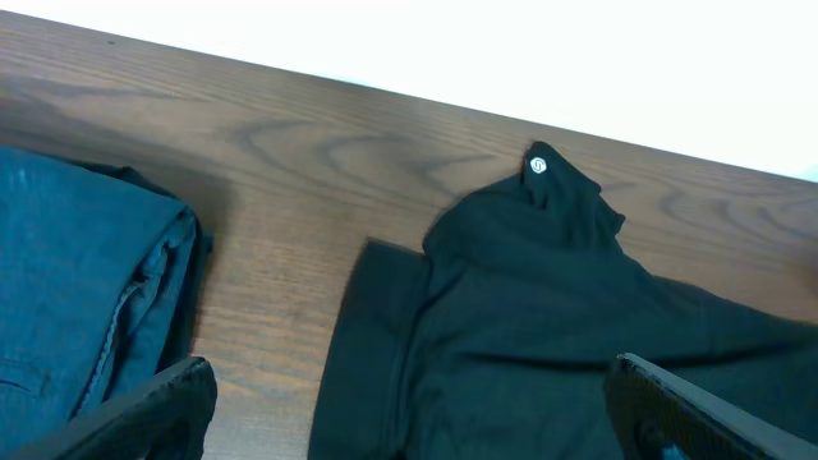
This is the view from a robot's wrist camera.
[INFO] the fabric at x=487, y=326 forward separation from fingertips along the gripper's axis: 26.9cm
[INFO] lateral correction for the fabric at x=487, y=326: right
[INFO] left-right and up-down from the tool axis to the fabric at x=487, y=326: 7.6cm right, 20.4cm down
